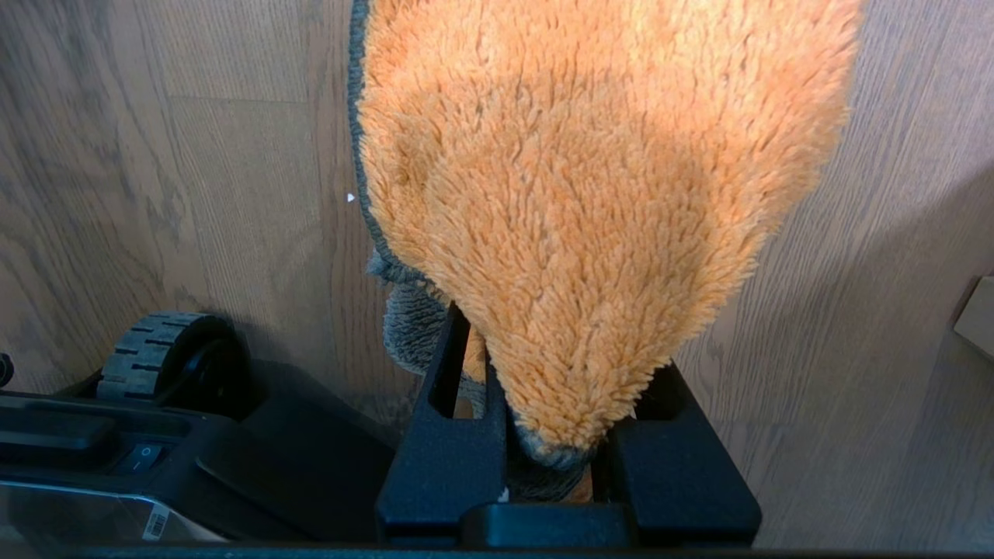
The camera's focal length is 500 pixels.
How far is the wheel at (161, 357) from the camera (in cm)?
48.9
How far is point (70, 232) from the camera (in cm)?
49.5
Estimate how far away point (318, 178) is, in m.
0.450
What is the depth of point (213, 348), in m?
0.489
